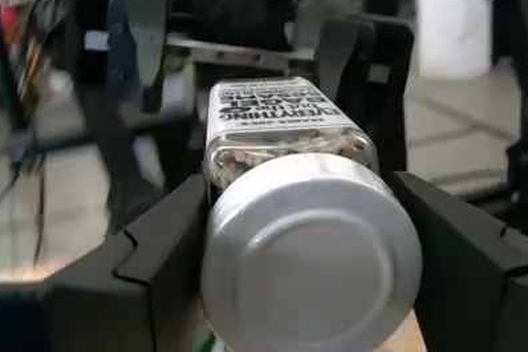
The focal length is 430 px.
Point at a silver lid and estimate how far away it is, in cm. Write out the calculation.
Position in the image: (311, 259)
Endpoints: (204, 252), (421, 252)
Size in pixels = 421 - 204 = 217 px
Actual size: about 4.2 cm
Distance = focal length * actual size / size in pixels = 430 * 4.2 / 217 = 8.3 cm
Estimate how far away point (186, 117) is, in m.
1.026
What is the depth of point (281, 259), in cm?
7.9
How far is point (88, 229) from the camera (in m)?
2.458
